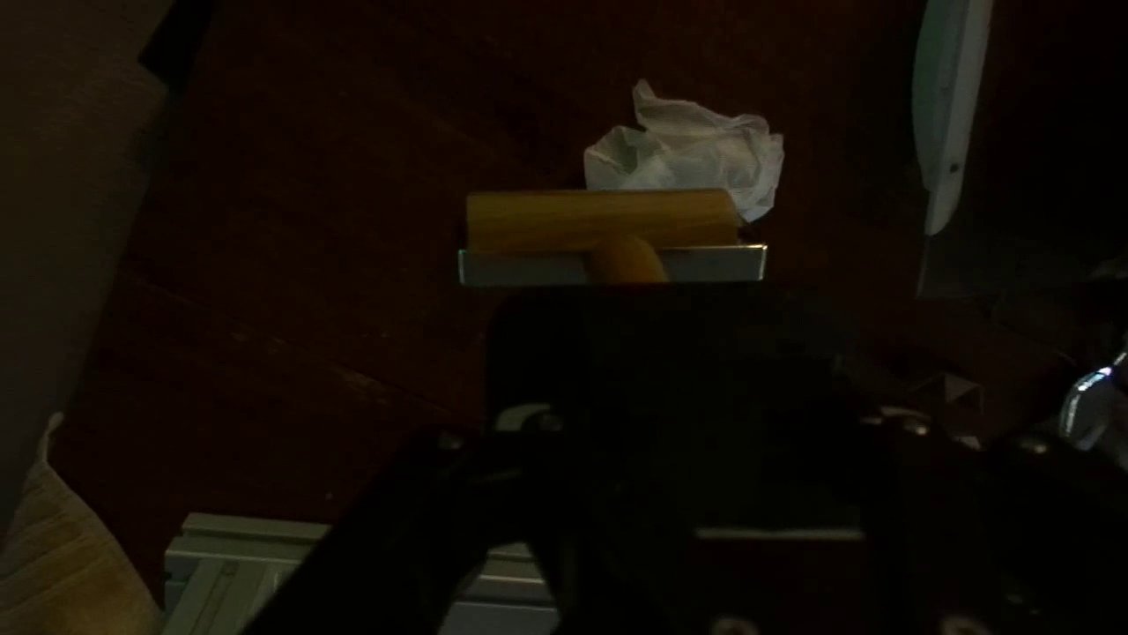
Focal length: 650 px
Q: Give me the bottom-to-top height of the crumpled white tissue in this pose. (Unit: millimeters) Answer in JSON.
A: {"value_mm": 18}
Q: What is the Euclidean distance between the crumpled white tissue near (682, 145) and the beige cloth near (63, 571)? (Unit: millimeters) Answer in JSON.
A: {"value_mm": 469}
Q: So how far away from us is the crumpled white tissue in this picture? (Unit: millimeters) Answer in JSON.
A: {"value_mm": 367}
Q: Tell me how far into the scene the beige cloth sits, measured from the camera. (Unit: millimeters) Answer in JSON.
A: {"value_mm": 412}
